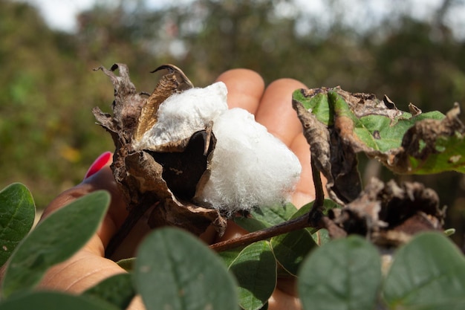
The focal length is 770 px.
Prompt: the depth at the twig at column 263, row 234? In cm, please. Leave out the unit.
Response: 27

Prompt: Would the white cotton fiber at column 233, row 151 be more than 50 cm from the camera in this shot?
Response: no

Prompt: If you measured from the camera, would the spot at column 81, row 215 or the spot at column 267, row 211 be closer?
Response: spot at column 81, row 215

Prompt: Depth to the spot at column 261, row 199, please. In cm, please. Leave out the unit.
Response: 30

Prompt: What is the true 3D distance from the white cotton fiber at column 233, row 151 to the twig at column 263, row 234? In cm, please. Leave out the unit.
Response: 4

